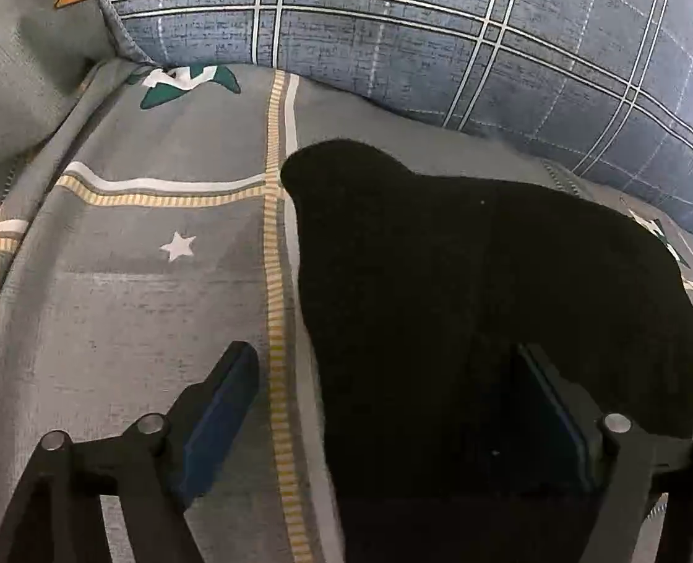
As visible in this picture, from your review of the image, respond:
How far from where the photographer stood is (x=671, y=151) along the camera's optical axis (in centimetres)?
27.4

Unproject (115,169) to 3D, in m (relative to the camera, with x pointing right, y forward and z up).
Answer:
(-0.116, 0.158, 0.052)

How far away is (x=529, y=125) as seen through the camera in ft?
0.886

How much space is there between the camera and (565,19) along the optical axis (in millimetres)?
196

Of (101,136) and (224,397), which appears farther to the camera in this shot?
(101,136)

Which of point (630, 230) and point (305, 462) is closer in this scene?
point (305, 462)

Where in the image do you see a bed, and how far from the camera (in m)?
(110,309), 0.127 m

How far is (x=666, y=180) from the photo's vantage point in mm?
304

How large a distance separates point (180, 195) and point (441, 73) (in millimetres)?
194

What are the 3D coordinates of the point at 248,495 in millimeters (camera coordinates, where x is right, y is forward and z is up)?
(-34, 109, -71)

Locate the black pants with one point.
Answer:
(462, 334)

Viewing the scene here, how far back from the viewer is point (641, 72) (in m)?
0.219

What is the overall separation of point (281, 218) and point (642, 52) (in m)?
0.326

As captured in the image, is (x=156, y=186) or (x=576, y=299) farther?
(x=156, y=186)

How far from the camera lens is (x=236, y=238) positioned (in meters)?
0.157

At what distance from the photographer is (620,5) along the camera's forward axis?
0.595 feet

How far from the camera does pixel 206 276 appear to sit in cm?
14.5

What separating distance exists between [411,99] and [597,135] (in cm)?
18.2
